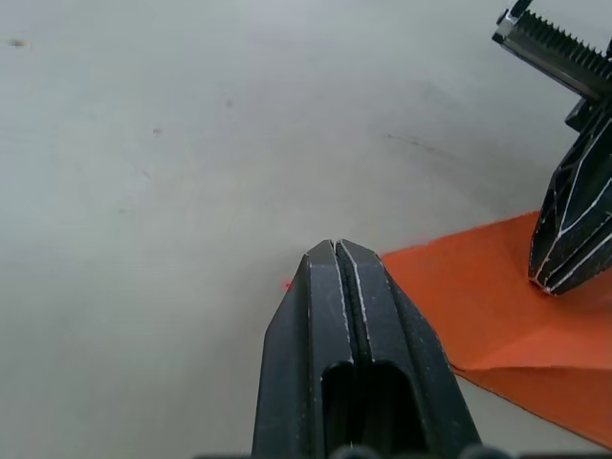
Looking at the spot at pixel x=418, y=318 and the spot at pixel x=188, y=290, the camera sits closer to the spot at pixel x=418, y=318.
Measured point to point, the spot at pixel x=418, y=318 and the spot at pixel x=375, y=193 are 75 millimetres apart.
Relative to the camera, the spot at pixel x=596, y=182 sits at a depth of 116 millimetres.
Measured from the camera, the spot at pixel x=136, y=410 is 82 millimetres away.
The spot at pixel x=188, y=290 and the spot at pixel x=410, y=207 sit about 80 millimetres from each other.
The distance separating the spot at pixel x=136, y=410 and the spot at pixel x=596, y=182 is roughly 143 millimetres.
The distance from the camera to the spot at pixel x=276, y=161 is 136 millimetres.
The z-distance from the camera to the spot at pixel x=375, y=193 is 135 millimetres.
